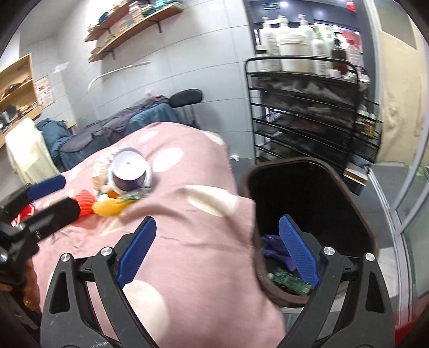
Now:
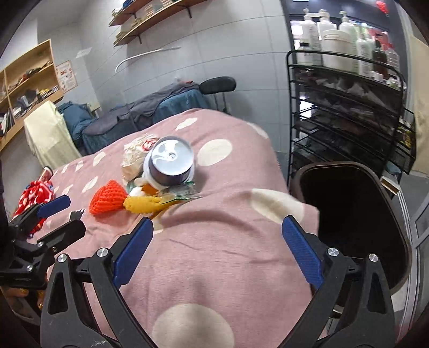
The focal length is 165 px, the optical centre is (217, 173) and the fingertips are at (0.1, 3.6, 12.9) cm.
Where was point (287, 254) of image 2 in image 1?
[216, 240]
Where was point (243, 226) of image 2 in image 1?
[177, 216]
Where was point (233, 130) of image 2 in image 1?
[186, 139]
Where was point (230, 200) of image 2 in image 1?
[169, 195]
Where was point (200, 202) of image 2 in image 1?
[147, 199]
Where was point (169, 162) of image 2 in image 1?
[125, 170]
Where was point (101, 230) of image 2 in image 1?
[75, 232]
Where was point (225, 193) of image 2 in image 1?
[167, 191]
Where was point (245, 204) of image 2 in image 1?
[181, 199]
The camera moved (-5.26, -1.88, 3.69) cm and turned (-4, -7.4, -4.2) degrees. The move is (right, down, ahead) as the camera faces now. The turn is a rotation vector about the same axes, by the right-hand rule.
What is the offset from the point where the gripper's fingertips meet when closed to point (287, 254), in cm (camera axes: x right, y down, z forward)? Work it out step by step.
In image 1: (216, 240)
Lens distortion: too large to triangulate
Depth: about 14.5 cm
Right of the camera: about 7.2 cm
Down from the camera: about 8.4 cm
Offset = (right, down, depth) - fingertips = (7.2, 8.4, 14.5) - (0.1, 3.6, 12.9) = (7.1, 4.8, 1.6) cm
Would the fingertips close on that exact spot? no
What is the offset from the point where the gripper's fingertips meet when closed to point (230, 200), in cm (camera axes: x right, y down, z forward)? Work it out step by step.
In image 1: (169, 195)
Lens distortion: too large to triangulate
Depth: about 18.2 cm
Right of the camera = (x - centre x) * depth / focal length = (230 - 217) * 18.2 / 165 = 1.4 cm
Down from the camera = (y - centre y) * depth / focal length = (200 - 173) * 18.2 / 165 = 3.0 cm
Offset = (right, down, depth) - fingertips = (1.4, 3.0, 18.2) - (0.1, 3.6, 12.9) = (1.3, -0.6, 5.3) cm
Would the fingertips close on that exact spot? no
